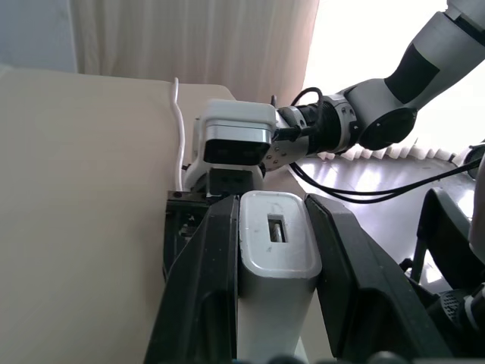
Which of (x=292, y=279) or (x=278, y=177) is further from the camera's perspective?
(x=278, y=177)

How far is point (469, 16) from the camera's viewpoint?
0.251m

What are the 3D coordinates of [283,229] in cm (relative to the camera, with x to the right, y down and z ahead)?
(1.2, 1.3, 8.8)

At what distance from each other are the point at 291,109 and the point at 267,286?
26.1 cm

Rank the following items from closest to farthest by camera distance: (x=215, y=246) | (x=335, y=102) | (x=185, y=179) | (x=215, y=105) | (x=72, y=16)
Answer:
1. (x=215, y=246)
2. (x=215, y=105)
3. (x=185, y=179)
4. (x=335, y=102)
5. (x=72, y=16)

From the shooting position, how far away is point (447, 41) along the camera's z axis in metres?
0.263

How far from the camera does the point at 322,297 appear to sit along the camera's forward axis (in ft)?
0.250

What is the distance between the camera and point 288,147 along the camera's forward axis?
0.302 m

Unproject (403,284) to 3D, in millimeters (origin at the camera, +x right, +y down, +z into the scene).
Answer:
(34, 21, 62)

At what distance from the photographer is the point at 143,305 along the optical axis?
0.636 feet

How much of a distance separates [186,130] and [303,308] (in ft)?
1.288

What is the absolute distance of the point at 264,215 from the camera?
91mm

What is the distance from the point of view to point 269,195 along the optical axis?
10.0 centimetres

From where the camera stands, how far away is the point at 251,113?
7.38 inches

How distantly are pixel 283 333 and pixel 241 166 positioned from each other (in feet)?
0.470

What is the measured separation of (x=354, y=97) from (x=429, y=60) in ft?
0.239

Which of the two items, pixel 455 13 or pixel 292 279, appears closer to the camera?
pixel 292 279
